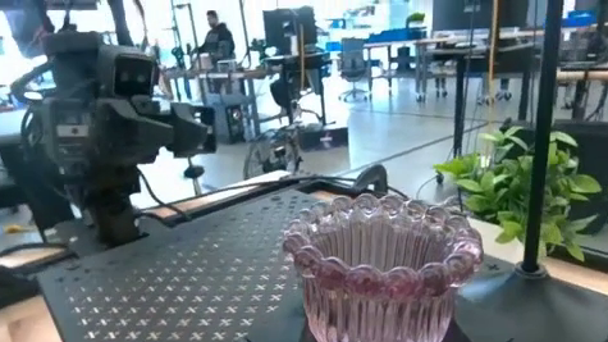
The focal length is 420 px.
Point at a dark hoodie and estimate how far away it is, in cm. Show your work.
Pixel: (218, 45)
Endpoints: (206, 35), (234, 51)
Size in the image = sqrt((234 - 206)^2 + (51 - 35)^2) = 32 px
Physical size: about 35.6 cm
Distance = focal length * physical size / size in the image = 420 * 35.6 / 32 = 467.2 cm
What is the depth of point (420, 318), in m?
0.08
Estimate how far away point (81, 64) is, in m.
0.44
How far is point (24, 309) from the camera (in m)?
0.50
